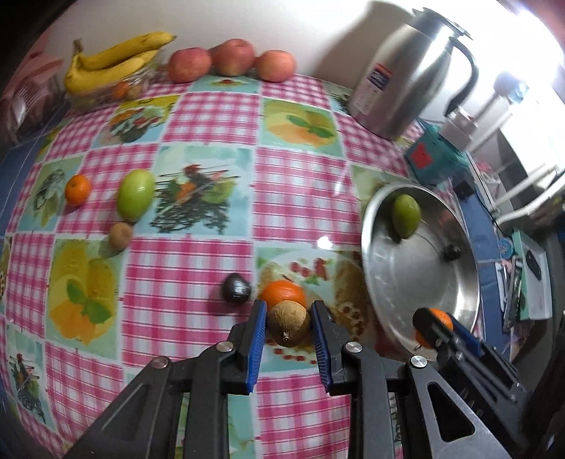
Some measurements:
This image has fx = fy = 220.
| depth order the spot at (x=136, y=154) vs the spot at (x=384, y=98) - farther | The spot at (x=384, y=98). |
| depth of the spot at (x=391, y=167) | 0.294 metres. |
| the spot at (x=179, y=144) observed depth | 0.217 metres. |
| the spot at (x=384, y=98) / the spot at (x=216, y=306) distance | 0.367 metres. |
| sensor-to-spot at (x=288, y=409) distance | 0.155 metres. |
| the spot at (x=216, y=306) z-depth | 0.175 metres. |
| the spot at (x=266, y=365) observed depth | 0.168 metres. |
